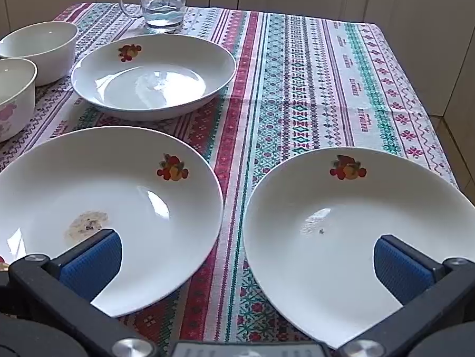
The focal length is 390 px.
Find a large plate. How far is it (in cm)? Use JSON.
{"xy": [316, 215], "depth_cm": 29.6}
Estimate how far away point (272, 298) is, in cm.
21.3
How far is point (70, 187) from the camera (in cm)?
29.7
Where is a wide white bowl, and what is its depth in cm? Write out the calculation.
Location: (144, 76)
Opposite edges: (73, 86), (236, 68)
Apparent size = √((236 - 73)² + (86 - 68)²) = 164 px
Actual size ≈ 17.8 cm
Distance = focal length · actual size / apparent size = 390 · 17.8 / 164 = 42.3 cm
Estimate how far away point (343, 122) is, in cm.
40.8
